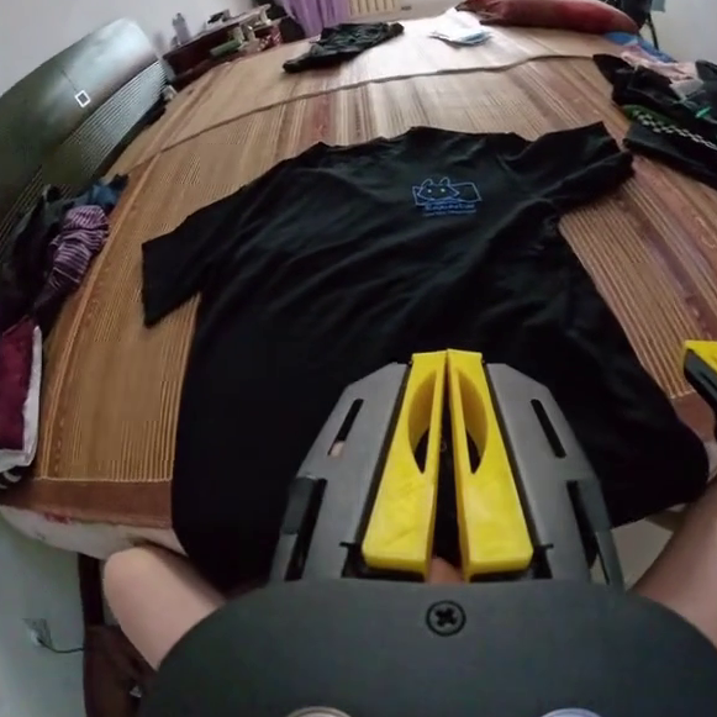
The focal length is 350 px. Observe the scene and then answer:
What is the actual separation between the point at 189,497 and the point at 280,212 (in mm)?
516

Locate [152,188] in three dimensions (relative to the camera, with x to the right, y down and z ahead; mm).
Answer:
(-641, -487, 894)

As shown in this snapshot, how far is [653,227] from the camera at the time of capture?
1.343 feet

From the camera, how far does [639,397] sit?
316 millimetres

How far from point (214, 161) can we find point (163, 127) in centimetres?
73.8

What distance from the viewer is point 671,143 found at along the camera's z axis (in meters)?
0.448

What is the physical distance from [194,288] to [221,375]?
0.207m

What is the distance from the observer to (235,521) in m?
0.409

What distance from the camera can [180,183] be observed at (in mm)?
847

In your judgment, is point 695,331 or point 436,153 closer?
point 695,331

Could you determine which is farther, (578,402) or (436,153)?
(436,153)

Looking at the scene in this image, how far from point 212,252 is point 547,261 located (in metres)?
0.597

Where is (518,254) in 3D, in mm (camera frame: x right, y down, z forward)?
(233, -156, 462)

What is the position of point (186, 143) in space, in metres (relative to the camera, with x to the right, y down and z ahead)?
(-0.609, -0.691, 0.982)

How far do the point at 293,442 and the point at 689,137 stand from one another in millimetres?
969

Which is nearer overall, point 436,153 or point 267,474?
point 267,474

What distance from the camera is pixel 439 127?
0.673m

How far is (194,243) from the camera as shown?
2.235 ft

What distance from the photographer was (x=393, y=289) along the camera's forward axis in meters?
0.492

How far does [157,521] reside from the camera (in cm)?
43.8

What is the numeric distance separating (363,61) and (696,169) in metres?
1.145
